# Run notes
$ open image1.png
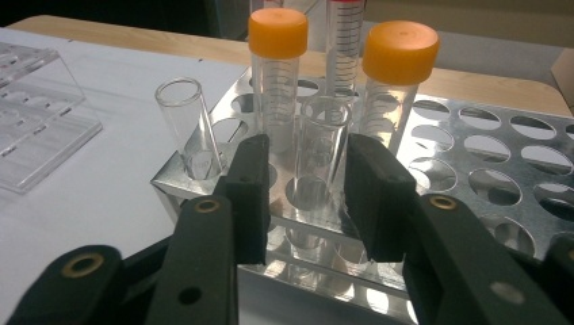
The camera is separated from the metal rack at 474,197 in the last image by 11.3 centimetres.
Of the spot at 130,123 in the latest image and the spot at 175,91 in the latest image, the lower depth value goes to the spot at 175,91 in the latest image.
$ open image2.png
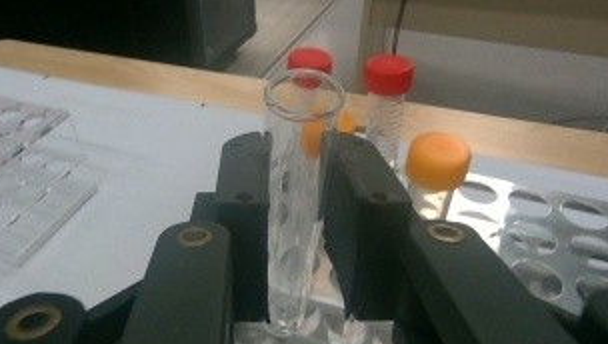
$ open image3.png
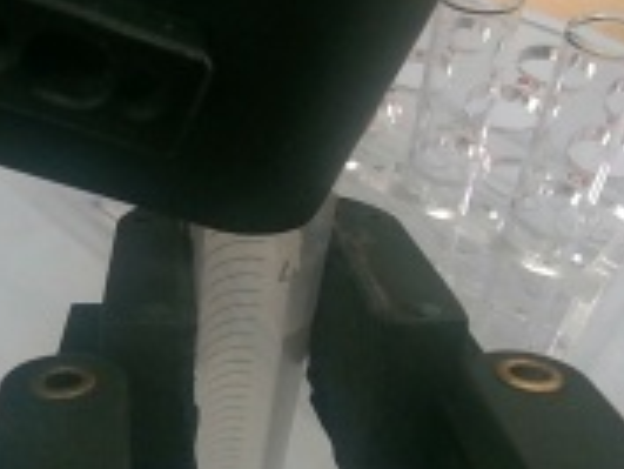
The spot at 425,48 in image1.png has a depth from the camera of 8.2 centimetres.
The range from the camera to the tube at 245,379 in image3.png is 9.1 centimetres.
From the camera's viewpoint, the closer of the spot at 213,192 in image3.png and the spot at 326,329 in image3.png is the spot at 213,192 in image3.png.
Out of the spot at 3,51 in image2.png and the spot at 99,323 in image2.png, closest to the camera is the spot at 99,323 in image2.png.
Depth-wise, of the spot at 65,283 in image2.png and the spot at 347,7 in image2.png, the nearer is the spot at 65,283 in image2.png.
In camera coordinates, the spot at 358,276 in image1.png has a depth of 10.8 centimetres.
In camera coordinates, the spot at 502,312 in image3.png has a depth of 17.4 centimetres.
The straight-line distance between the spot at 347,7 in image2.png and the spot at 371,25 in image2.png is 122.7 centimetres.
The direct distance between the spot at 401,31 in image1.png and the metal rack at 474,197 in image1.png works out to 6.9 centimetres.
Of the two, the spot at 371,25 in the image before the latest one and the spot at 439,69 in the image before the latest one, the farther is the spot at 439,69 in the image before the latest one.
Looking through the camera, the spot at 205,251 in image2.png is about 6.7 centimetres away.
